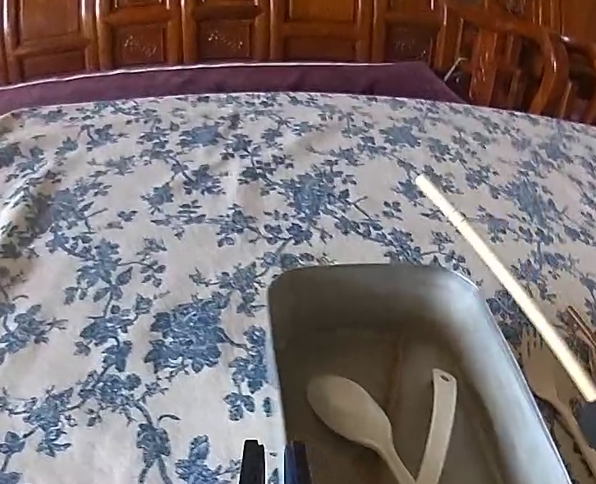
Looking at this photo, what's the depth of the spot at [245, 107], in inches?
About 24.8 in.
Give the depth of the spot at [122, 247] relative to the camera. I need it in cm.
Approximately 37.3 cm.
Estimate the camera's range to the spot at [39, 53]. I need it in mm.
It's roughly 1159 mm from the lens.
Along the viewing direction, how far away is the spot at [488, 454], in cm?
Maybe 24.2 cm.
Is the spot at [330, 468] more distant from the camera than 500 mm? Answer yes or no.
No.
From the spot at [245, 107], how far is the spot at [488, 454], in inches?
Approximately 20.0 in.
